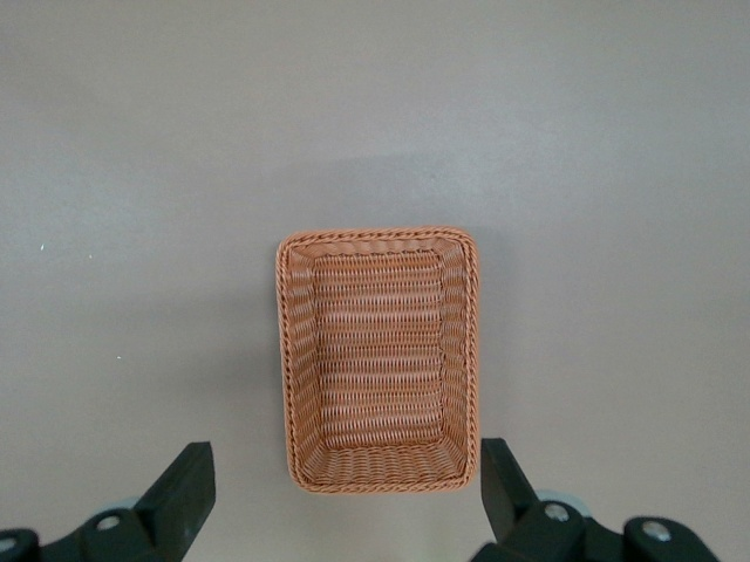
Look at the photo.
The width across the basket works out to 9 in.
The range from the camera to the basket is 24 in.
